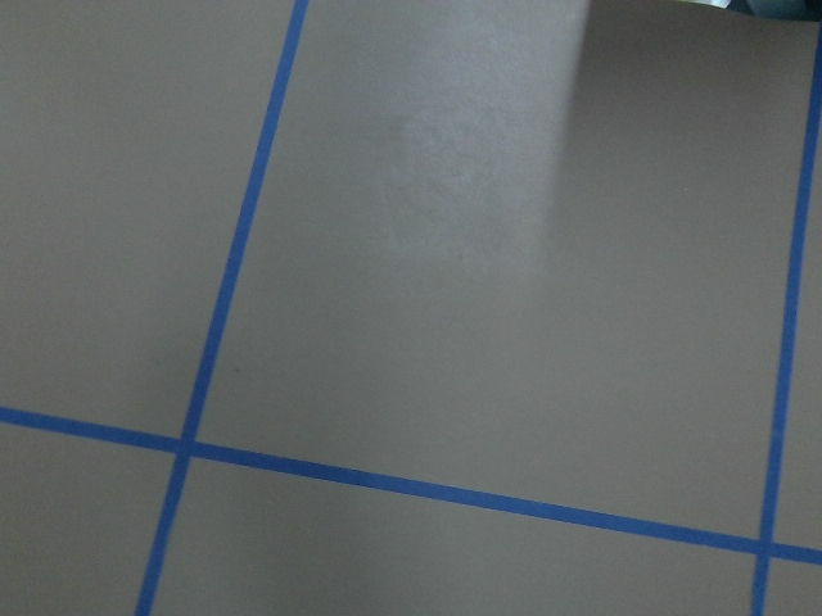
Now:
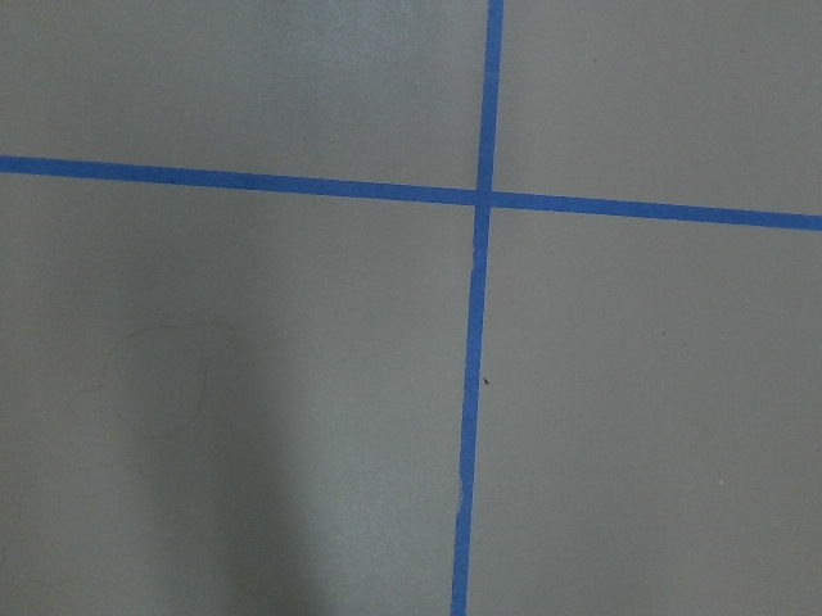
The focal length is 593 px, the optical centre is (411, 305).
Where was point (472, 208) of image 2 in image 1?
[753, 557]
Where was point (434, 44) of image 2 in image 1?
[730, 403]
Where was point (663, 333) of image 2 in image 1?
out of view
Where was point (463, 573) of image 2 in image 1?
out of view
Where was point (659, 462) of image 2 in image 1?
out of view
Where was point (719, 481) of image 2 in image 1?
out of view
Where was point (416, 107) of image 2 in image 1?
[711, 459]
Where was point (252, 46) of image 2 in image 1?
[571, 393]
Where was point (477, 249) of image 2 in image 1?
[761, 600]
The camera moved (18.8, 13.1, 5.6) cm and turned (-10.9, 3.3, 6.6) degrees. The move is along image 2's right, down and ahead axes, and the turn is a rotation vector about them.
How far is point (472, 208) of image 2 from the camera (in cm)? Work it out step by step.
Same point in image 1: (753, 557)
Lens distortion: small
With the camera's turn undone = (753, 557) rotated by (10.9, -3.3, -6.6) degrees = (711, 392)
Disparity in x = 711 - 472 = 239 px
Pixels from centre = 711 - 411 = 300 px
Depth = (focal length * move right - pixels from centre * move ahead) / disparity = (593 * 18.8 - 300 * 5.6) / 239 = (11148.4 - 1680) / 239 = 9468.4 / 239 = 39.6 cm
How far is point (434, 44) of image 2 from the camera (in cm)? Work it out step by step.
Same point in image 1: (730, 403)
Lens distortion: small
With the camera's turn undone = (730, 403) rotated by (10.9, -3.3, -6.6) degrees = (687, 254)
Disparity in x = 687 - 434 = 253 px
Pixels from centre = 687 - 411 = 276 px
Depth = (focal length * move right - pixels from centre * move ahead) / disparity = (593 * 18.8 - 276 * 5.6) / 253 = (11148.4 - 1545.6) / 253 = 9602.8 / 253 = 38.0 cm
